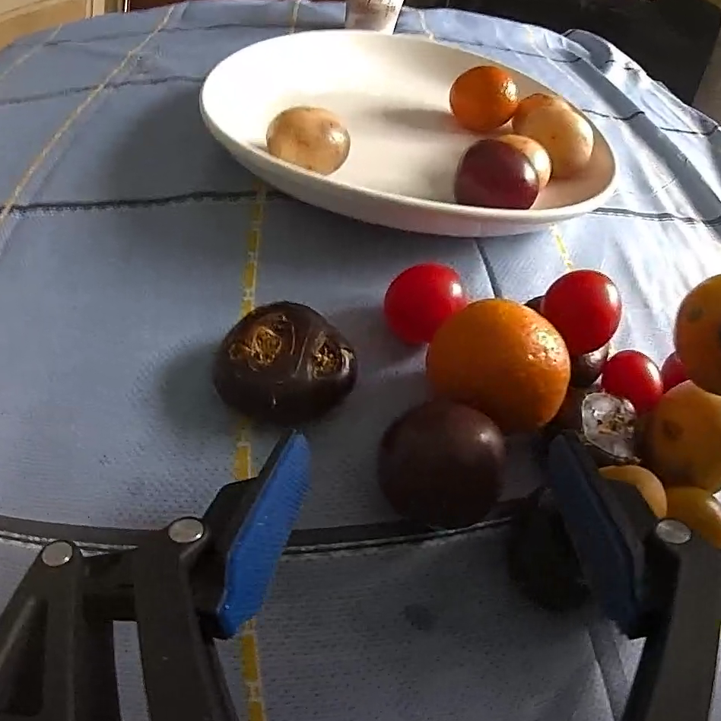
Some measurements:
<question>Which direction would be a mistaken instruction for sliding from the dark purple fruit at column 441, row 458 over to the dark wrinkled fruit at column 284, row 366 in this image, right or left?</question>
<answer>right</answer>
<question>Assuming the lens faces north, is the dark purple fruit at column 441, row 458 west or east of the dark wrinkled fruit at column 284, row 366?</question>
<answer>east</answer>
